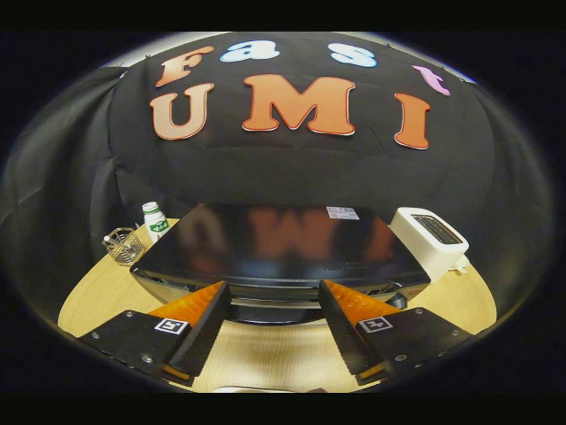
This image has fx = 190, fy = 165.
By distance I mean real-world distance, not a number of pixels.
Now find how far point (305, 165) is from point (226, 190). 11.7 in
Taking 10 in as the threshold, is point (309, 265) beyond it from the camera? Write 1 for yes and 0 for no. 0
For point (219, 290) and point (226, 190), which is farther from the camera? Point (226, 190)
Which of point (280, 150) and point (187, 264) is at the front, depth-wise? Point (187, 264)
